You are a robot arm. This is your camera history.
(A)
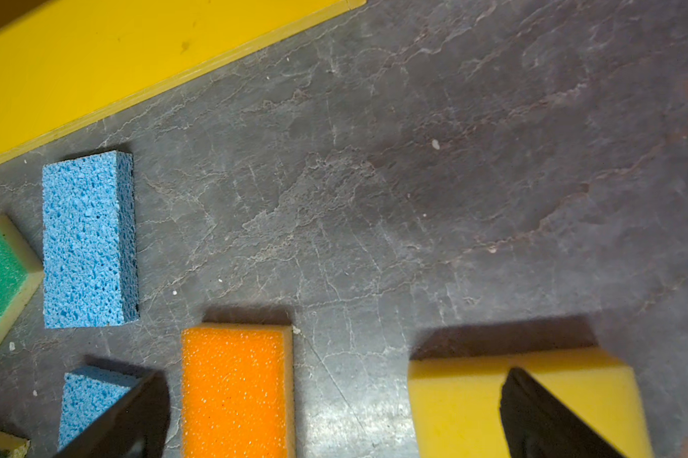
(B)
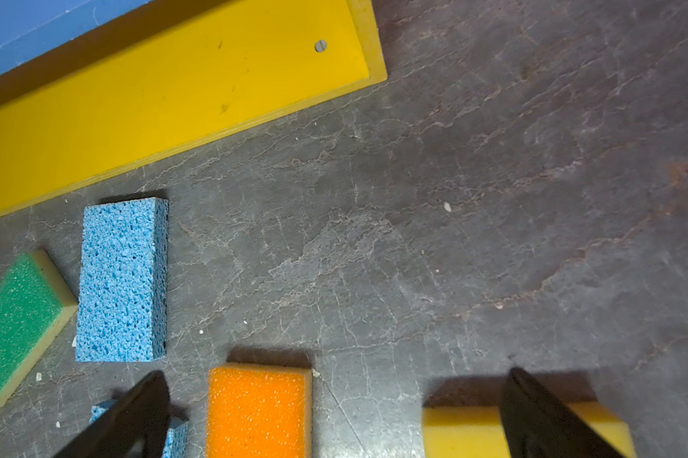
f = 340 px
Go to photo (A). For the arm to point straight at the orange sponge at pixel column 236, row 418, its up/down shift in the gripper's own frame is 11.4 centimetres down.
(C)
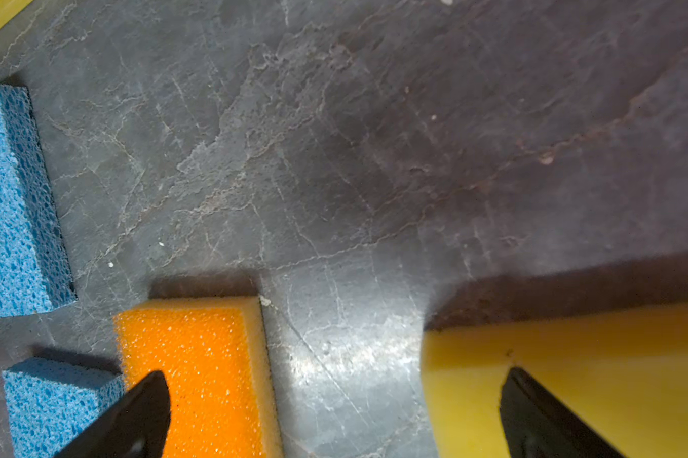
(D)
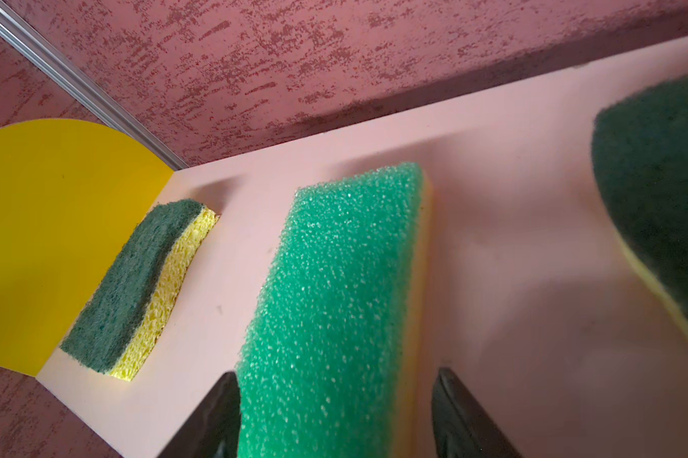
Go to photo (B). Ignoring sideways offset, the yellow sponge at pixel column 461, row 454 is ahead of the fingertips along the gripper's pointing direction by 4.2 centimetres.
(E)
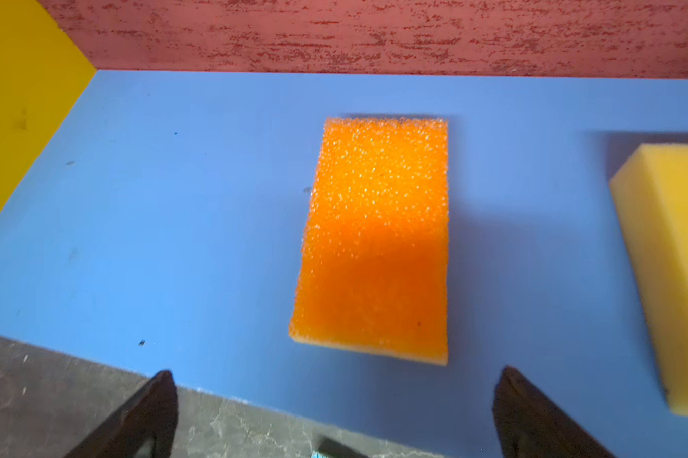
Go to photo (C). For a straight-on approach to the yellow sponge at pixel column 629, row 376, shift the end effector 8.2 centimetres to the right and 0.5 centimetres up.
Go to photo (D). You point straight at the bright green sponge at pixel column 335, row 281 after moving 0.3 centimetres to the right and 0.2 centimetres up.
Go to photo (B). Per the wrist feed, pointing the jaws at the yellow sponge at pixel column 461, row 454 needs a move down.
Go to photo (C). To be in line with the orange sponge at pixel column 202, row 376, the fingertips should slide 5.4 centimetres to the left.
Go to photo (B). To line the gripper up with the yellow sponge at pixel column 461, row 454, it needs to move 7.1 centimetres to the right.
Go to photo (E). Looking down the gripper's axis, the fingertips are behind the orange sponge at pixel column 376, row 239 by 7.8 centimetres.
